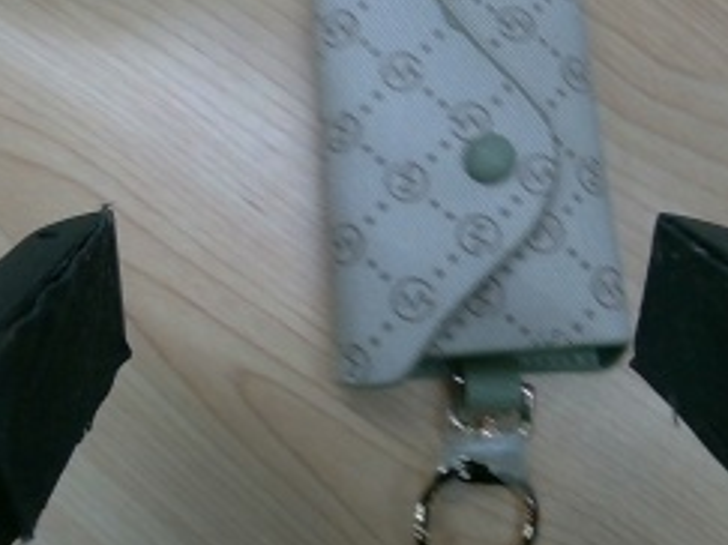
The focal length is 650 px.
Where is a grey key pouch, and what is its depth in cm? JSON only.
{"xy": [459, 139], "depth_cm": 13.5}
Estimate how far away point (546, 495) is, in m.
0.14
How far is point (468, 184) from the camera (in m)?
0.13
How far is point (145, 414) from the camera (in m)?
0.15
